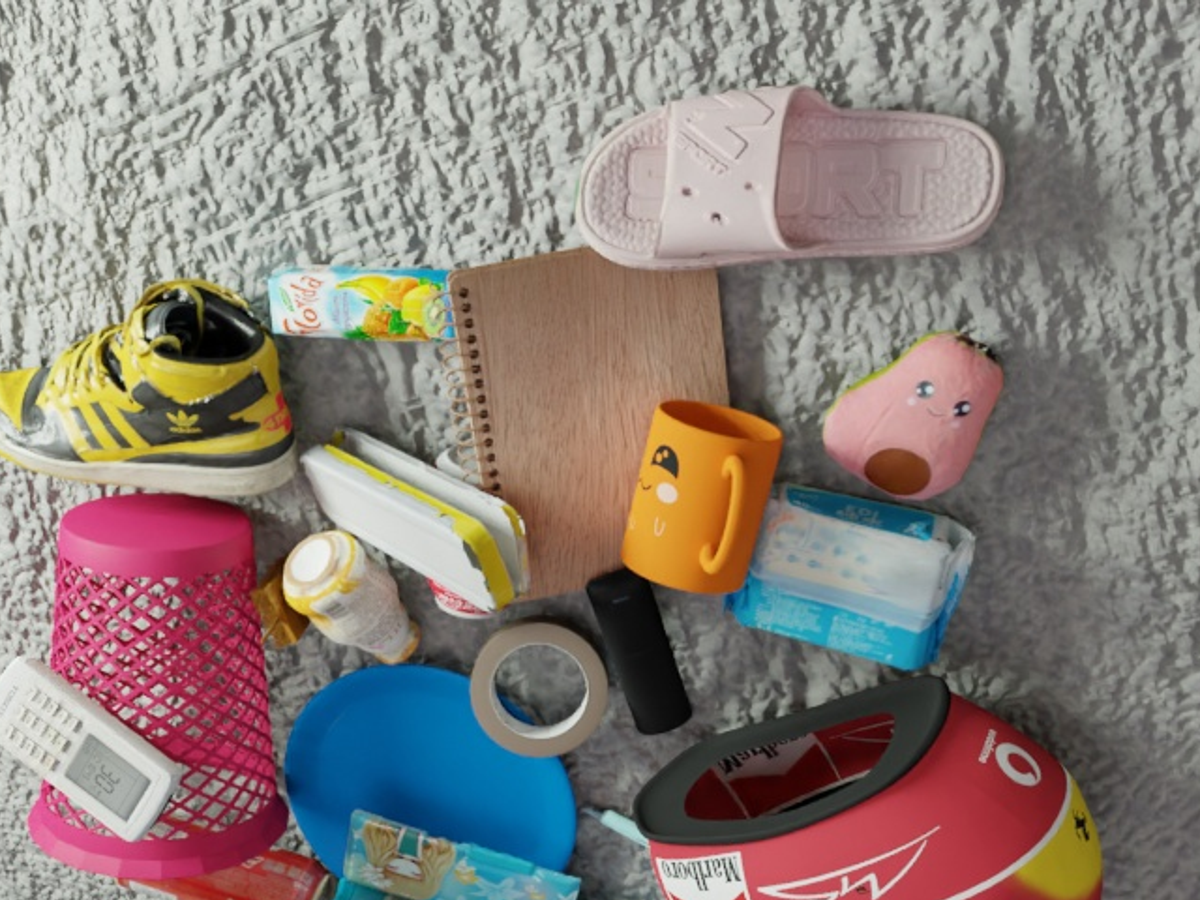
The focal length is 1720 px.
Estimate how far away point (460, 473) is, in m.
1.094
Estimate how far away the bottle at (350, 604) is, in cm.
116.8
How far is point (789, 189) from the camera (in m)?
0.919
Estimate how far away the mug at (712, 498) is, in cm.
101.8
